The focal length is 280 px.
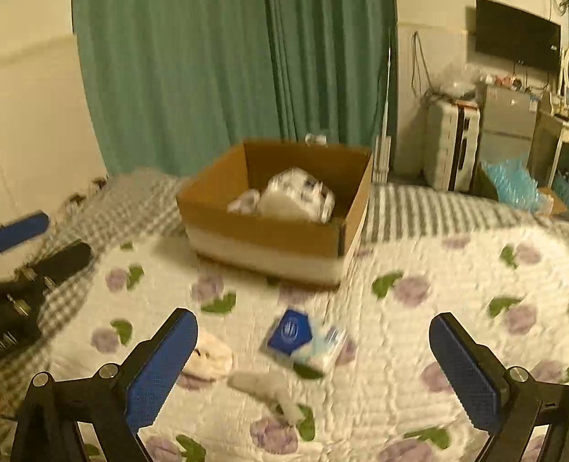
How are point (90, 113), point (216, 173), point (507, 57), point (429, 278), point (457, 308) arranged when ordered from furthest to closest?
point (507, 57)
point (90, 113)
point (216, 173)
point (429, 278)
point (457, 308)

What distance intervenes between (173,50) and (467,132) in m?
1.579

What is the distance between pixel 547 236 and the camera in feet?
0.972

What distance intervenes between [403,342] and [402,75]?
189.9cm

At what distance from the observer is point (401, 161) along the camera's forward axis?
6.331 feet

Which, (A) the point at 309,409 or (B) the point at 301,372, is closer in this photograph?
(A) the point at 309,409

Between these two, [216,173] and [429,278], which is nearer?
[429,278]

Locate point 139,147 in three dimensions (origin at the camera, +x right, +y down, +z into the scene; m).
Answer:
(-0.553, -0.308, 0.932)

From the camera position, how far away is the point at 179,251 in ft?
1.333

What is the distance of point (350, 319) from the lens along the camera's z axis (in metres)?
0.295

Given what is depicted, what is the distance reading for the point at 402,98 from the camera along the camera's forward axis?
5.511 ft

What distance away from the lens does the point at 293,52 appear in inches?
68.24

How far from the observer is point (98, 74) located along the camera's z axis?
2.194ft

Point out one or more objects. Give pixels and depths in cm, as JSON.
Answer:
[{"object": "puckered quilted cloth bedspread", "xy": [466, 299], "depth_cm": 27.2}, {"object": "glossy plastic-wrapped tissue pack", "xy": [303, 340], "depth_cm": 26.8}, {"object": "matt brown cardboard box", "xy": [269, 240], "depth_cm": 30.4}]

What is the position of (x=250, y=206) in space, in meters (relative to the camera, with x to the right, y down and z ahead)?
(-0.049, -0.035, 0.407)

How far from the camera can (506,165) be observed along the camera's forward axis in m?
1.123

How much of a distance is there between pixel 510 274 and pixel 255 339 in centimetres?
32.7

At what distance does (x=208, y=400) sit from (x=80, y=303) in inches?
10.25
